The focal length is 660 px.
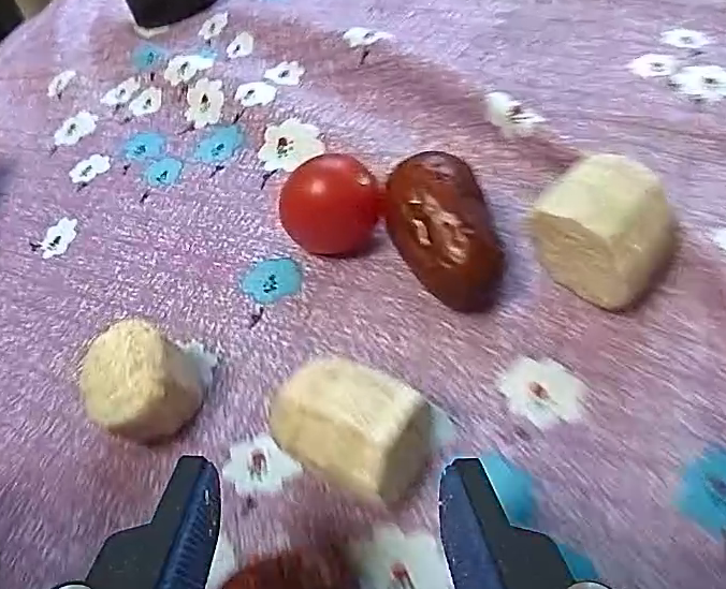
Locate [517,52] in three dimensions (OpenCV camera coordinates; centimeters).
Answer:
(6.4, -10.0, 25.6)

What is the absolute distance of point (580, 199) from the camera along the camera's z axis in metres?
0.160

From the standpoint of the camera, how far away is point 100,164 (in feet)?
0.900

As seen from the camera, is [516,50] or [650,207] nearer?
[650,207]

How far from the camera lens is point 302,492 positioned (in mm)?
160

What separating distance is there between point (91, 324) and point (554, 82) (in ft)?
0.629

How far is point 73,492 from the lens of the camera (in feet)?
0.566

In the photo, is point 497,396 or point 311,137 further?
point 311,137

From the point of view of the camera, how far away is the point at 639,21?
255mm

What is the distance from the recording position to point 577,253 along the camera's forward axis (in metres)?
0.165

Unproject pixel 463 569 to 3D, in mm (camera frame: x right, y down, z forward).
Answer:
(17, 44, 99)

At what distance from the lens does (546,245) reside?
17.3cm

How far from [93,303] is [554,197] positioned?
0.157m

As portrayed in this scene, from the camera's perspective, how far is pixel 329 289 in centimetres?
19.8

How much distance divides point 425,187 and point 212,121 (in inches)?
4.99

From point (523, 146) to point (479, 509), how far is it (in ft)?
0.450

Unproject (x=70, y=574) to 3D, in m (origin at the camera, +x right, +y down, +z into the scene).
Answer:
(-0.078, 0.076, 0.155)

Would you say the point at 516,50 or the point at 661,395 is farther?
the point at 516,50

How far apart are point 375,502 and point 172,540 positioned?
0.216 ft

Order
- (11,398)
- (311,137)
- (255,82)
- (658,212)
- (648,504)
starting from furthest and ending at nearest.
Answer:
(255,82) > (311,137) > (11,398) > (658,212) > (648,504)

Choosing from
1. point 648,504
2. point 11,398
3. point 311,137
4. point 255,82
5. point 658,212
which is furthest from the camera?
point 255,82

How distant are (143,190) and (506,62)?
155mm

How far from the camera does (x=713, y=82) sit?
221 millimetres
